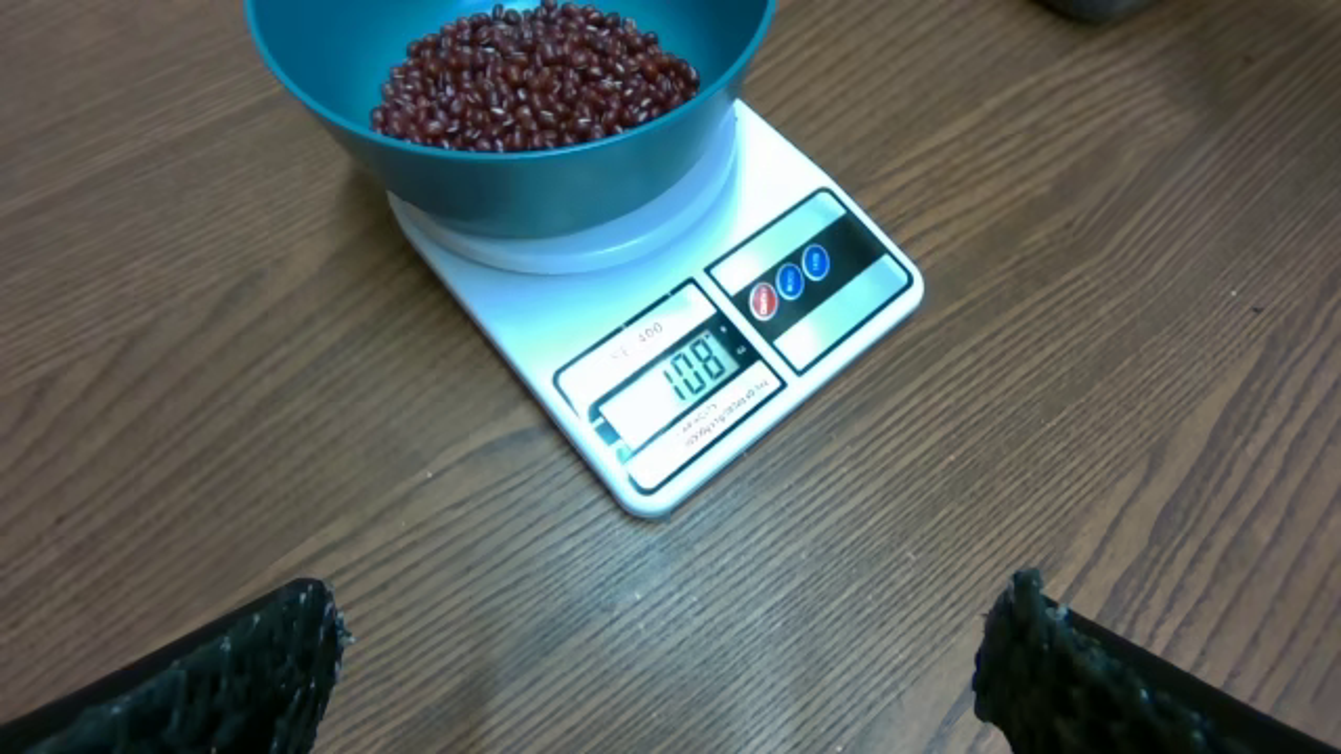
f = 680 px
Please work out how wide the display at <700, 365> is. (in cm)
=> Roughly 2.1 cm
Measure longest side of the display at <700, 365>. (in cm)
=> Roughly 5.1 cm
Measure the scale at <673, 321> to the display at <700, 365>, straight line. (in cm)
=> Roughly 2.0 cm
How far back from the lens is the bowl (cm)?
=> Roughly 20.0 cm
